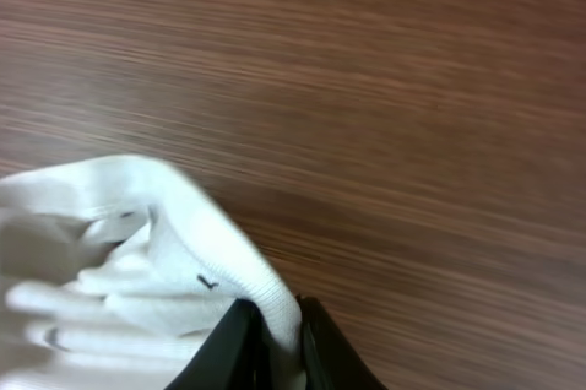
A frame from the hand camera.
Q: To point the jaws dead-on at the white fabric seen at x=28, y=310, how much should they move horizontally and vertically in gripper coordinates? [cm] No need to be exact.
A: 8 cm to the left, 2 cm down.
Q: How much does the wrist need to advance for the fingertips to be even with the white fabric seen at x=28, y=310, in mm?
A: Approx. 22 mm.
